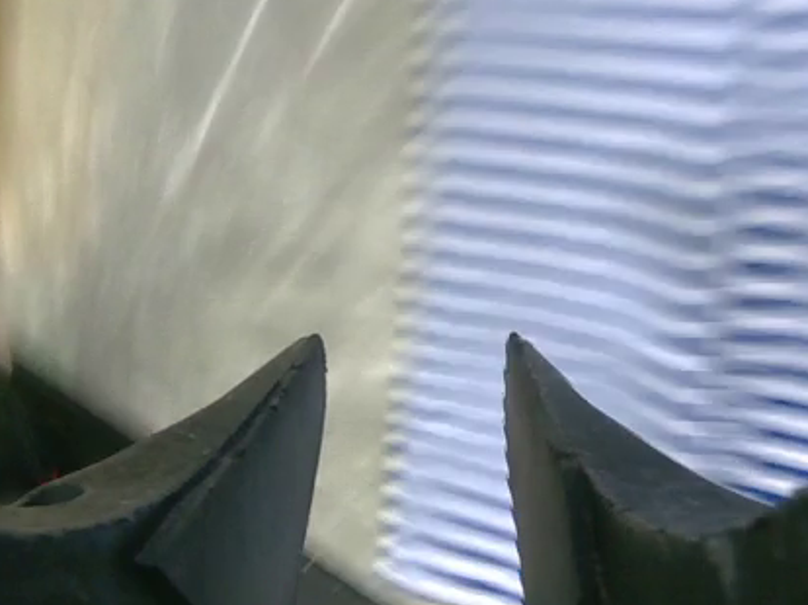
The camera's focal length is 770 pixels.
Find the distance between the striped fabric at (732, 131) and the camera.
The striped fabric at (732, 131) has a depth from the camera of 0.200 m.
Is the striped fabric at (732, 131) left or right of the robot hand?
For alignment with the striped fabric at (732, 131), the direction of travel is right.
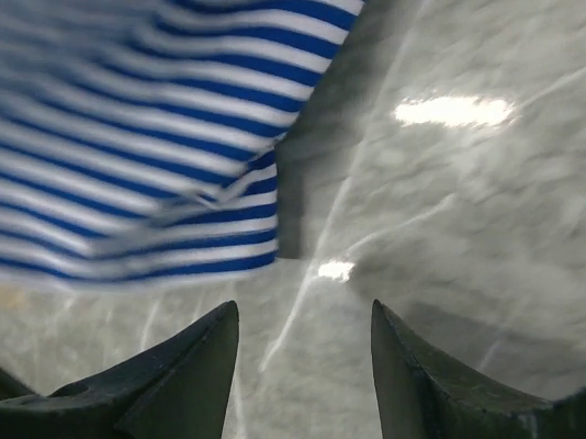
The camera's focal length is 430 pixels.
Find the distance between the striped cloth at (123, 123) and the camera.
The striped cloth at (123, 123) has a depth from the camera of 0.144 m.
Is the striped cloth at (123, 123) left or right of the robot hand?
For alignment with the striped cloth at (123, 123), the direction of travel is left.
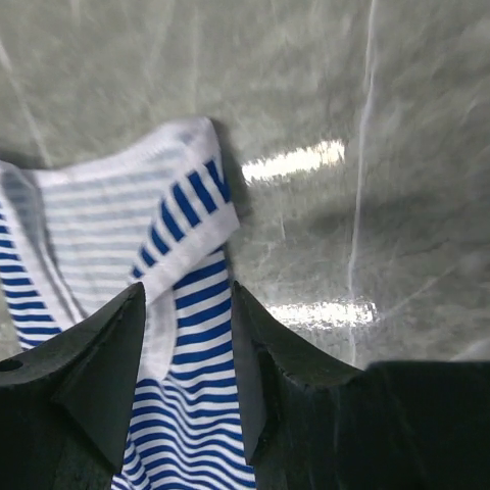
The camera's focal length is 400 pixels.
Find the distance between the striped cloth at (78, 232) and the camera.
The striped cloth at (78, 232) has a depth from the camera of 0.251 m.
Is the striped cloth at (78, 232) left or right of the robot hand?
For alignment with the striped cloth at (78, 232), the direction of travel is left.
